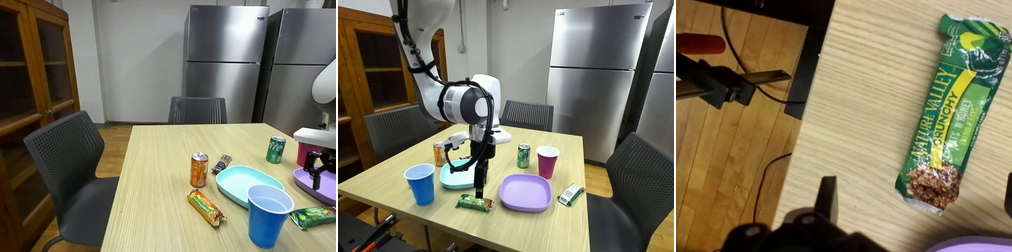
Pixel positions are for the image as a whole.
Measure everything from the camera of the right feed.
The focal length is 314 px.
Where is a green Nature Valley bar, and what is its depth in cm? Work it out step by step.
Location: (950, 116)
Edge pixels: (911, 203), (984, 19)
Size in pixels = sqrt((984 - 911)^2 + (203 - 19)^2) = 198 px
Physical size ≈ 13.0 cm
Distance = focal length * physical size / size in pixels = 314 * 13.0 / 198 = 20.6 cm
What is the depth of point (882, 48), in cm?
21.9
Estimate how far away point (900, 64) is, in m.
0.220
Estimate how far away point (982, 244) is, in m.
0.216
